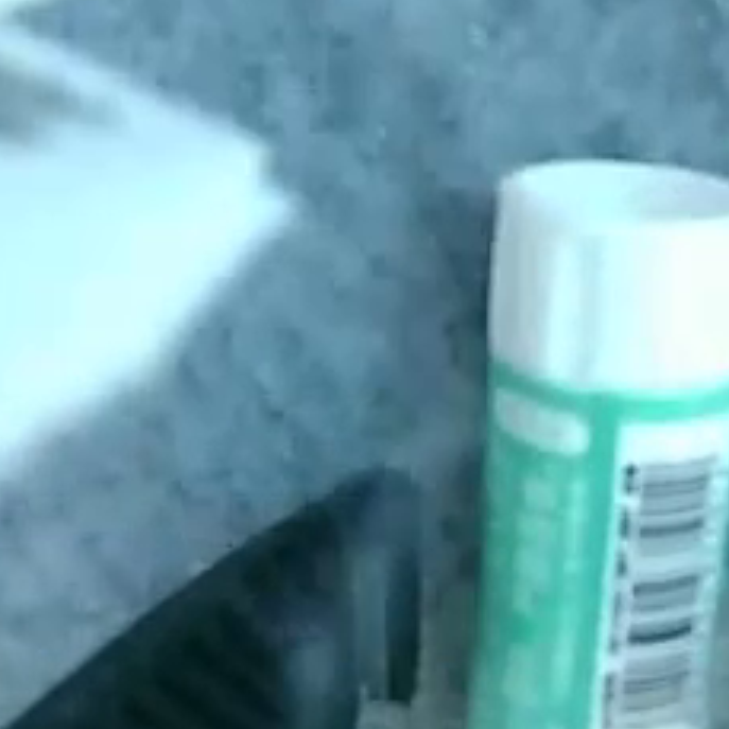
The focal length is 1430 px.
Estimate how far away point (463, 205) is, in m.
0.113
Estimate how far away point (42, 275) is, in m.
0.115
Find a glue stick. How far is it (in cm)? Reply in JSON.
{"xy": [625, 498], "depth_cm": 10.2}
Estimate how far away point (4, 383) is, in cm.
11.7
